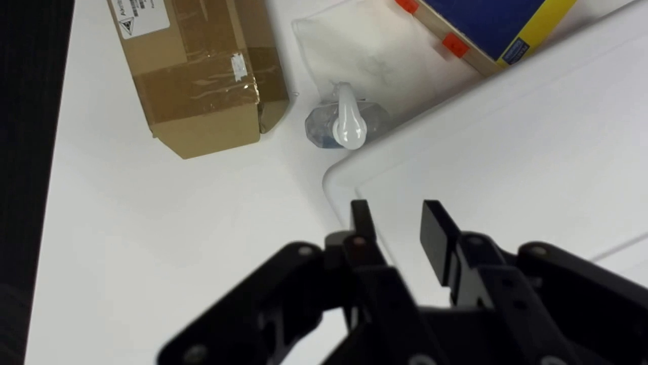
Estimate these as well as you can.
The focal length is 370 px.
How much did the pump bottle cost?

Can't tell from the photo.

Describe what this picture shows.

A black two-fingered gripper is held over a white surface with a taped cardboard box, a clear bottle with a white pump top, and a blue and yellow item with orange-red tabs near the top edge.

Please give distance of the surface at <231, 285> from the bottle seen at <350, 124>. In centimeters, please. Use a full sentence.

Measured point to point, the surface at <231, 285> and the bottle seen at <350, 124> are 30.9 centimeters apart.

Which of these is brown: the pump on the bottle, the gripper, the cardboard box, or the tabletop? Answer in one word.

Box

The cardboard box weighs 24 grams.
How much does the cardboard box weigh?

The cardboard box weighs 24 grams.

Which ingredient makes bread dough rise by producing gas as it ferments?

Yeast

